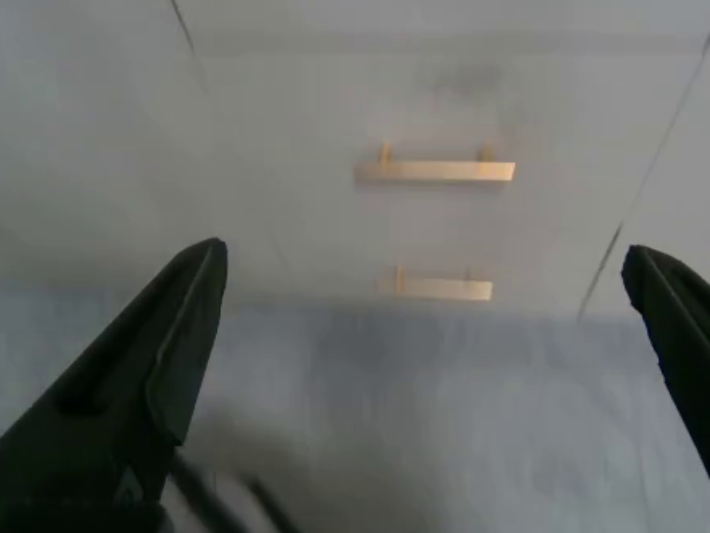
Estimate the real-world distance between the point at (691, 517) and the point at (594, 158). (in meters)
~0.512 m
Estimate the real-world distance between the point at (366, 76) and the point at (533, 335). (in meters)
~0.515 m
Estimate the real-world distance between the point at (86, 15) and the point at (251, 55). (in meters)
~0.122 m
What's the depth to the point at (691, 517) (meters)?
~0.645 m
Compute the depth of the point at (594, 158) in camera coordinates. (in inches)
~18.1 in
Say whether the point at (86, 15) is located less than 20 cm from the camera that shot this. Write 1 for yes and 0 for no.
0
